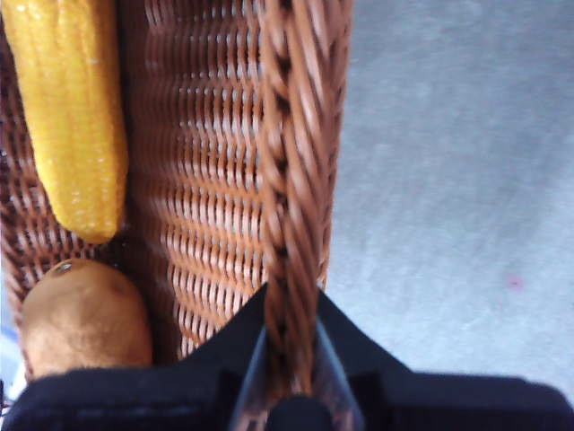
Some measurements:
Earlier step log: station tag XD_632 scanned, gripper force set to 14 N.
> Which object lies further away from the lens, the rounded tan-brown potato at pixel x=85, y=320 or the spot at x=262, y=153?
The rounded tan-brown potato at pixel x=85, y=320 is farther.
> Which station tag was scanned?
XD_632
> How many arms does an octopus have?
Eight arms
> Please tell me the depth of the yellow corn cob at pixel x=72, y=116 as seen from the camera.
The yellow corn cob at pixel x=72, y=116 sits about 7.1 inches away.
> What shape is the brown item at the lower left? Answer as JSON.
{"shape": "rounded"}
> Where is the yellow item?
The yellow corn cob is in the basket.
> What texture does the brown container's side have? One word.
Woven
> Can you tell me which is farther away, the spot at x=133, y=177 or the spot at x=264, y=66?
The farther one is the spot at x=133, y=177.
